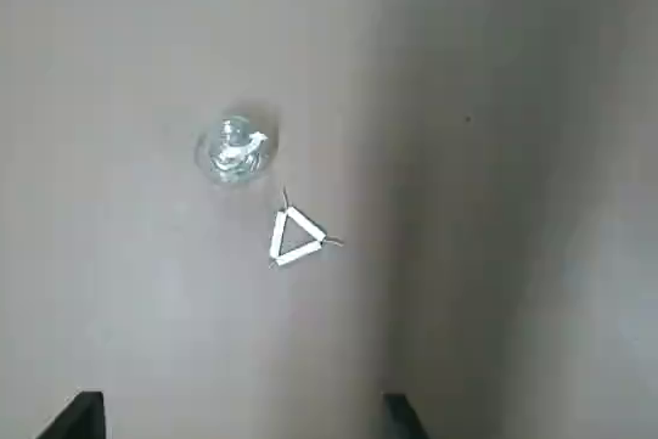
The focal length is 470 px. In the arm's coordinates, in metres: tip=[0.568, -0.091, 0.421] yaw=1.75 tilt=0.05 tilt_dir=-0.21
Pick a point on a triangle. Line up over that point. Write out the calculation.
Triangle: pixel (281, 235)
Where the gripper would land: (276, 229)
Error right in the image ≈ 0.007 m
Error up in the image ≈ -0.006 m
Image right, in the arm's axes = (cos(yaw), sin(yaw)) = (cos(1.75), sin(1.75)) = (-0.178, 0.984)
Image up, in the arm's axes = (-sin(yaw), cos(yaw)) = (-0.984, -0.178)
Move = error right × image right + error up × image up = 0.007 × (-0.178, 0.984) + (-0.006) × (-0.984, -0.178) = (0.005, 0.008) m
Target = tip + move = (0.568, -0.091) + (0.005, 0.008) = (0.573, -0.083) m
Length of the move = √(0.005² + 0.008²) = 0.009 m
Lined up before the move (within 0.02 m)? 0.009 < 0.02, so yes
